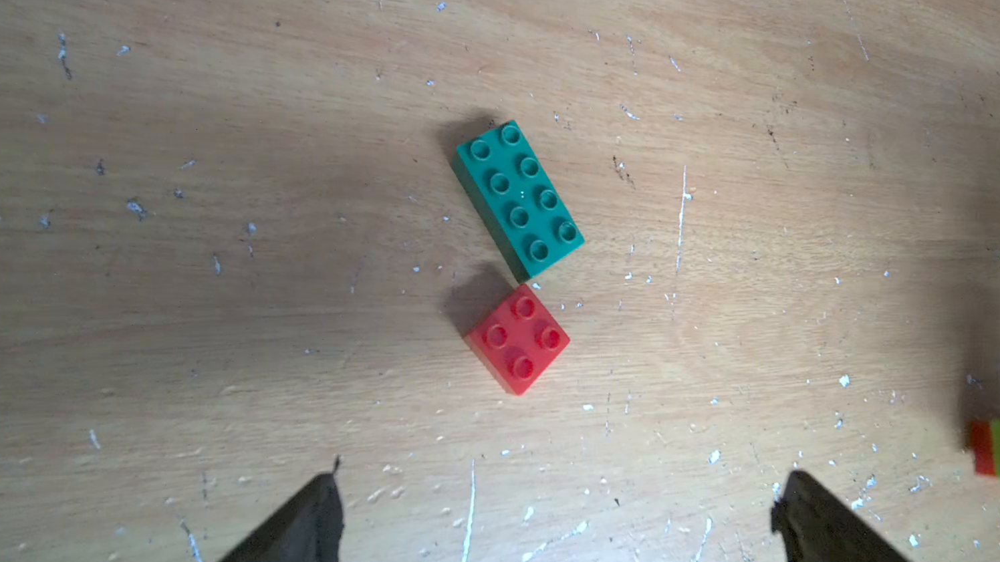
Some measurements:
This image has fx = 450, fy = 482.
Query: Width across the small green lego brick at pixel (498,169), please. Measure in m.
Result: 0.036 m
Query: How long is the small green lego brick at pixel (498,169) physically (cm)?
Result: 6.4 cm
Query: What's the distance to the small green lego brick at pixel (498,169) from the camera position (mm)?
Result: 205 mm
